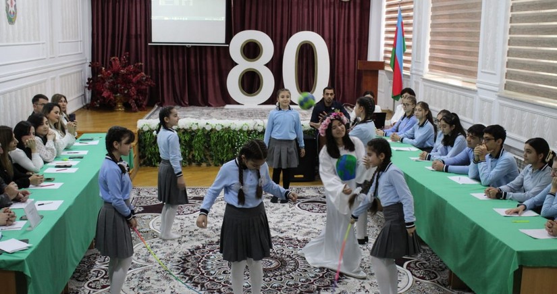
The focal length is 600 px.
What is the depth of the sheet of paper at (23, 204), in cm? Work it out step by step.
Opposite edges: (10, 207), (34, 200)
Actual size: about 20.2 cm
Size in pixels = sqrt((34 - 10)^2 + (207 - 200)^2) = 25 px
Depth = focal length * actual size / size in pixels = 600 * 20.2 / 25 = 484.8 cm
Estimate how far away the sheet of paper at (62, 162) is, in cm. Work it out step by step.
Opposite edges: (48, 163), (78, 163)
Actual size: about 32.5 cm
Size in pixels = 78 - 48 = 30 px
Depth = focal length * actual size / size in pixels = 600 * 32.5 / 30 = 650.0 cm
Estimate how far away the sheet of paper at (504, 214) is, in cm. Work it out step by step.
Opposite edges: (495, 212), (539, 214)
Actual size: about 34.4 cm
Size in pixels = sqrt((539 - 495)^2 + (214 - 212)^2) = 44 px
Depth = focal length * actual size / size in pixels = 600 * 34.4 / 44 = 469.1 cm
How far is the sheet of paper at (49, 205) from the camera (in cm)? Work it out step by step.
Opposite edges: (35, 204), (62, 203)
Actual size: about 22.0 cm
Size in pixels = sqrt((62 - 35)^2 + (204 - 203)^2) = 27 px
Depth = focal length * actual size / size in pixels = 600 * 22.0 / 27 = 488.9 cm
